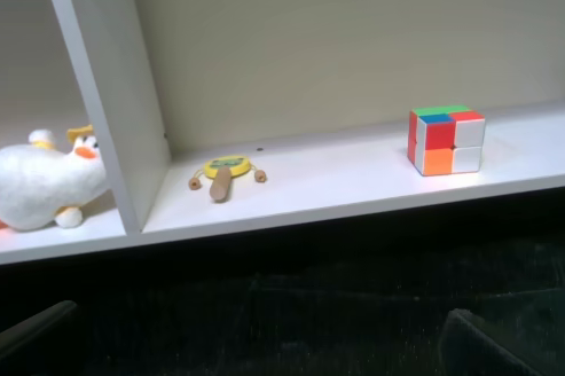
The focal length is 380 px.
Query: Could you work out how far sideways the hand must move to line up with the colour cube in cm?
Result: right: 15.3 cm
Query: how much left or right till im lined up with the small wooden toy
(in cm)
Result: left: 4.1 cm
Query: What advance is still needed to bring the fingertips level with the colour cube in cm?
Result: 23.8 cm
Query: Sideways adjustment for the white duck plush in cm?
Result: left: 18.2 cm
